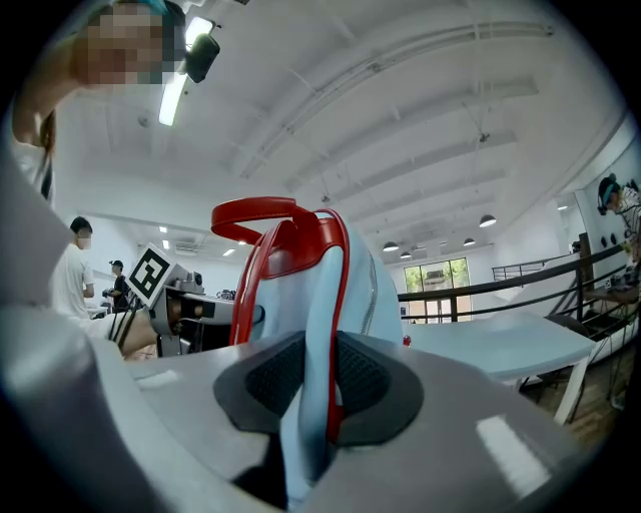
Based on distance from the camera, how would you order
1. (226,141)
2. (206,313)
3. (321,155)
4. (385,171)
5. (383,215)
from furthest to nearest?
(383,215)
(385,171)
(321,155)
(226,141)
(206,313)

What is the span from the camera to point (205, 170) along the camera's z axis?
105.96 inches

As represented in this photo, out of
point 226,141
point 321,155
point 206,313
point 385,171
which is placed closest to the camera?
point 206,313

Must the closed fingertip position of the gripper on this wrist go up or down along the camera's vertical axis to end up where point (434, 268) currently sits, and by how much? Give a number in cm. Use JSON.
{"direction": "down", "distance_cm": 69.3}

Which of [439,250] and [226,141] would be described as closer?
[226,141]

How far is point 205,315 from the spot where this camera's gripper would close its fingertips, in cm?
18.0

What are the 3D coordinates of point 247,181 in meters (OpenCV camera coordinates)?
(-1.825, -1.836, 3.347)

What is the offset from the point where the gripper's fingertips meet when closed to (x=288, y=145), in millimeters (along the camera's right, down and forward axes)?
(-659, -2323, 2595)

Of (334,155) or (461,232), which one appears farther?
(461,232)

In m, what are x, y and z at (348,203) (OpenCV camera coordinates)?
(0.981, -1.890, 5.336)

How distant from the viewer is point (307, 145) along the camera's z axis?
275.6cm

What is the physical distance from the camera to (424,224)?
656.7cm

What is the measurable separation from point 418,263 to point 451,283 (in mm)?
2318

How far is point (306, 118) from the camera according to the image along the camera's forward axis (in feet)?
6.401

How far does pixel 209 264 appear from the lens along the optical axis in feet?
22.910

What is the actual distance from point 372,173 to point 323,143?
6.016 feet

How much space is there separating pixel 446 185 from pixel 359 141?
12.546 ft

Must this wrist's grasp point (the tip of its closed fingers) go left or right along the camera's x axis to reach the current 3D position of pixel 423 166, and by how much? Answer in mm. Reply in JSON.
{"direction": "right", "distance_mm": 2759}

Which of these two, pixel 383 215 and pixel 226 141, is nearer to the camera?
pixel 226 141

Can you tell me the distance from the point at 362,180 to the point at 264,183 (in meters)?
2.807

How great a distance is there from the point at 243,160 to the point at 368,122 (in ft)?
8.594

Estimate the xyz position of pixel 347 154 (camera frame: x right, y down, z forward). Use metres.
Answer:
(0.561, -2.191, 2.920)

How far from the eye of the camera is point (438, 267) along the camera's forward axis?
301.23 inches

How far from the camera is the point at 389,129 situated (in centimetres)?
230.6

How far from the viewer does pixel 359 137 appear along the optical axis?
2.671 meters

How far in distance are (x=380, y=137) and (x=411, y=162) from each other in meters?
1.634

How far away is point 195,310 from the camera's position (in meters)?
0.181
